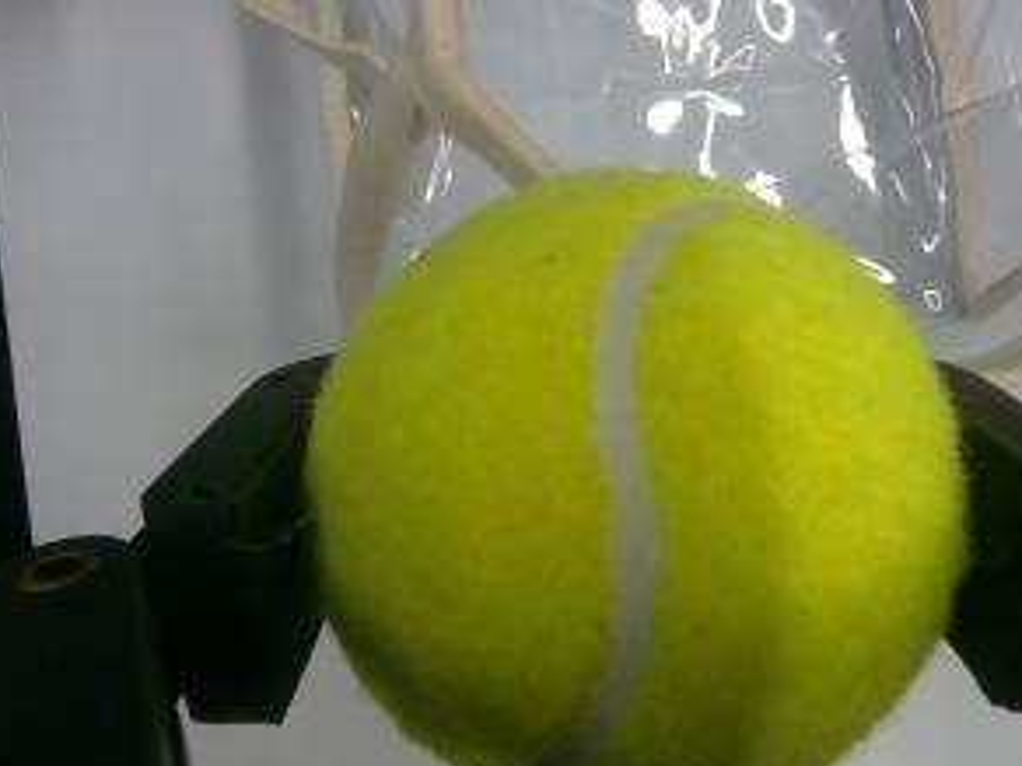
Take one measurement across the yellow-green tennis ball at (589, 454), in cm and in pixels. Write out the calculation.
True size: about 6.3 cm
Opposite edges: (405, 270), (865, 730)
Apparent size = sqrt((865 - 405)^2 + (730 - 270)^2) = 651 px
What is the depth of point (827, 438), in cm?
6.6
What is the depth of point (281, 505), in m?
0.079
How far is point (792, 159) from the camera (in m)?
0.307
